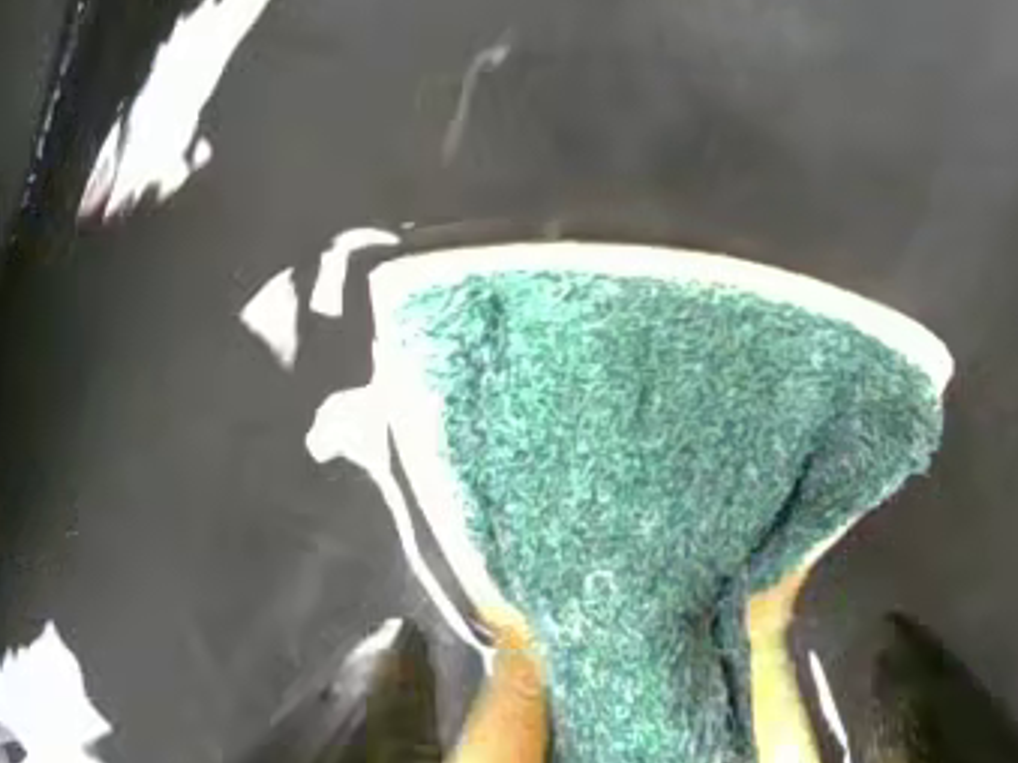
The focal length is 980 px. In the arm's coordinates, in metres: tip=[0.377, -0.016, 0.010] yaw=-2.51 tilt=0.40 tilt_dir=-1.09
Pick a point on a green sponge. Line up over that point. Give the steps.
Green sponge: pixel (656, 446)
Spot straight below the gripper: (646, 671)
Error right in the picture ≈ 0.000 m
Error up in the picture ≈ 0.024 m
Picture right, in the arm's axes = (cos(yaw), sin(yaw)) = (cos(-2.51), sin(-2.51)) = (-0.807, -0.590)
Picture up, in the arm's axes = (-sin(yaw), cos(yaw)) = (0.590, -0.807)
Move = error right * picture right + error up * picture up = 0.000 * (-0.807, -0.590) + 0.024 * (0.590, -0.807) = (0.014, -0.019) m
New position = tip + move = (0.377, -0.016) + (0.014, -0.019) = (0.391, -0.035) m
Length of the move = sqrt(0.014^2 + (-0.019)^2) = 0.024 m
Lined up before moving (within 0.02 m)? 0.024 >= 0.02, so no
